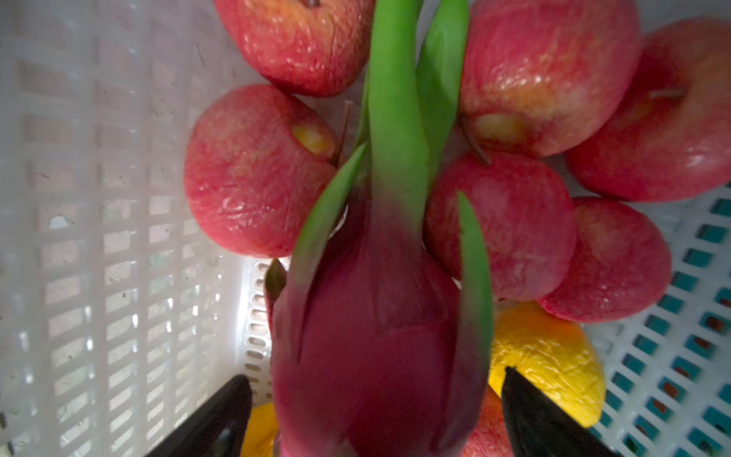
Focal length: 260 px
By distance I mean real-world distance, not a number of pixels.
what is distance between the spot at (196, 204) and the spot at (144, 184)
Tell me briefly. Somewhere around 0.022 metres.
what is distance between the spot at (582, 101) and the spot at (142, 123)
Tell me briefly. Somewhere around 0.135 metres.
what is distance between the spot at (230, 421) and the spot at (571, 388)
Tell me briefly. Somewhere around 0.134 metres.
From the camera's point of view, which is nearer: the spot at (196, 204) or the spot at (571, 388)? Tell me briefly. The spot at (196, 204) is the nearer one.
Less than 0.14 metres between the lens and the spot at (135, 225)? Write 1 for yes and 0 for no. 1
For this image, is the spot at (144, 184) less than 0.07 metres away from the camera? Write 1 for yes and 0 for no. 0
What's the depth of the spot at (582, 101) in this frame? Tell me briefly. That's 0.076 metres.
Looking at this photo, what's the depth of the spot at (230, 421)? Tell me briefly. The camera is 0.081 metres from the spot at (230, 421).
